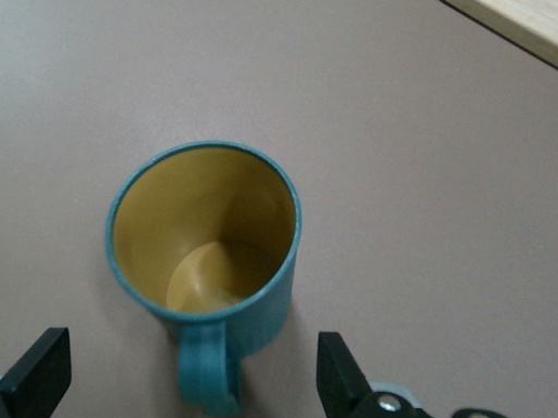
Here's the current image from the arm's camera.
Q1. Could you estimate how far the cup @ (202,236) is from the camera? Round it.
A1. About 26 cm

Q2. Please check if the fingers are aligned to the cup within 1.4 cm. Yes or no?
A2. No

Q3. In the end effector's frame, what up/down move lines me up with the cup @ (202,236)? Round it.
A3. Up: 3 cm

